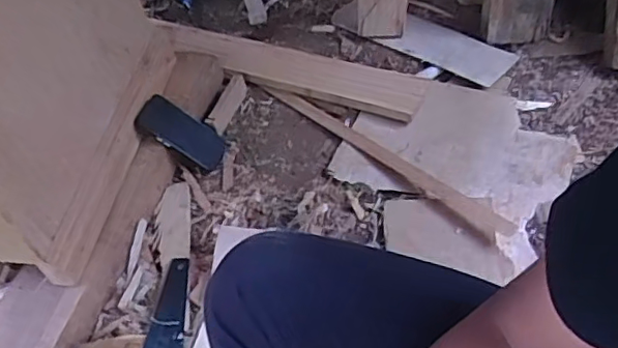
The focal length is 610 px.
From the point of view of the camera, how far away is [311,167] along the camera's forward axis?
3.359 ft

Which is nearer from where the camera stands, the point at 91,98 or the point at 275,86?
the point at 91,98

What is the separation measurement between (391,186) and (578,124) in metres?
0.356

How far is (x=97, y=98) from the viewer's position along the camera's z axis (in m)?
0.887

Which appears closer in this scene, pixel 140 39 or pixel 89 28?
pixel 89 28

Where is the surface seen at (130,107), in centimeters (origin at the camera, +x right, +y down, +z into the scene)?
(-28.6, -10.7, 98.5)

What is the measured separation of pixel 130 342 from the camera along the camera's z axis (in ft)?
2.737

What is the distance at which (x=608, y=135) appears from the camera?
1.018 metres

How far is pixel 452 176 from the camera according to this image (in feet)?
3.129

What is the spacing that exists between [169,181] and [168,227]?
0.080 meters

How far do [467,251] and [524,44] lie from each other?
514 millimetres

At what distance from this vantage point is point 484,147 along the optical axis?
3.280 feet

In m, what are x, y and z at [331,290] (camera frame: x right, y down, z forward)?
(0.016, 0.084, 0.435)

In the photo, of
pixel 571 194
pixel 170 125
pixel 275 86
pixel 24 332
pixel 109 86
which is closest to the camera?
pixel 571 194

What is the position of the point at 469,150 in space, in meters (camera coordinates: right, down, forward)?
(0.266, -0.038, 0.998)

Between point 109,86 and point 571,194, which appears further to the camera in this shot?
point 109,86

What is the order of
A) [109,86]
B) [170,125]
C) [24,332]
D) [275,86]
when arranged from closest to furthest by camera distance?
[24,332], [109,86], [170,125], [275,86]

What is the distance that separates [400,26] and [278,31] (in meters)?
0.250

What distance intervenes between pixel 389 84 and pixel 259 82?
0.247m

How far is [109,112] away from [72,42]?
0.391ft

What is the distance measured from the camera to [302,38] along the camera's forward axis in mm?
1240

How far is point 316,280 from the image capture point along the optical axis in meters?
0.435

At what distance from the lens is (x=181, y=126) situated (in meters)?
1.035
